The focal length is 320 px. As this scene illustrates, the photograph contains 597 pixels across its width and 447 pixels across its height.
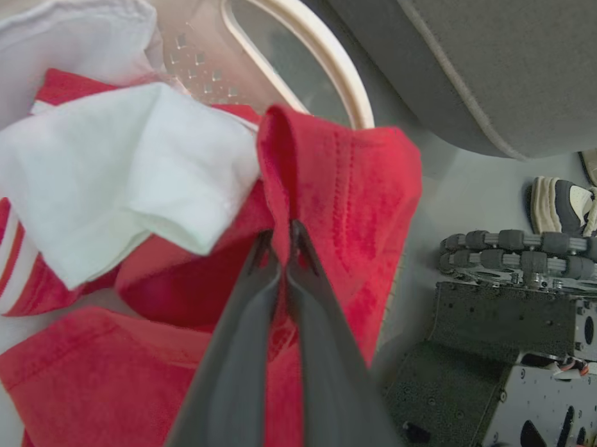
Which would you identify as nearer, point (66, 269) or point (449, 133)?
point (66, 269)

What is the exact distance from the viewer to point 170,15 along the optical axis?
0.482 feet

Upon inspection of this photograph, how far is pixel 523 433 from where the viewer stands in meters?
0.279

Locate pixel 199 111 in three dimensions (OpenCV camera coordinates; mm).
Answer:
(-35, -40, 106)

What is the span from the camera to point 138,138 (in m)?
0.100

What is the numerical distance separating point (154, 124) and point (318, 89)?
9.2 cm

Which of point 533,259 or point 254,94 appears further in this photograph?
point 533,259

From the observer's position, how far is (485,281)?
0.380m

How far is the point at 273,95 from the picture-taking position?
0.173 meters

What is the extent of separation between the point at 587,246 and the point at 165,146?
0.358 m

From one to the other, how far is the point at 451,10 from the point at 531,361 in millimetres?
313

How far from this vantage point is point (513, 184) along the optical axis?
586 mm

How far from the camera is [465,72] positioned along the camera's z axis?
0.911ft

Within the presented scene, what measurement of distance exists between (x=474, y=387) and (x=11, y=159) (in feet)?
1.162

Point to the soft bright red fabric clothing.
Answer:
(349, 184)

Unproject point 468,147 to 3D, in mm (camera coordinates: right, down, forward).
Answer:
(191, -86, 361)

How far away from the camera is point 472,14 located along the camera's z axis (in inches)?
9.31

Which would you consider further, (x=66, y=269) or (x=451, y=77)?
(x=451, y=77)
